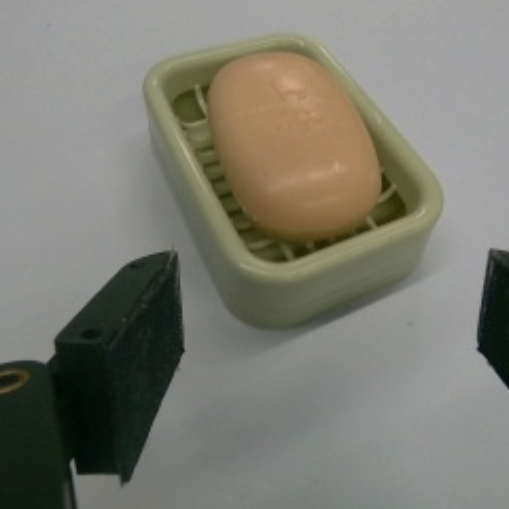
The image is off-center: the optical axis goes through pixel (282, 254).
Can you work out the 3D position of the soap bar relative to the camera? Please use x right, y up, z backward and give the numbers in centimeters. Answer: 0.4, 3.9, -16.1
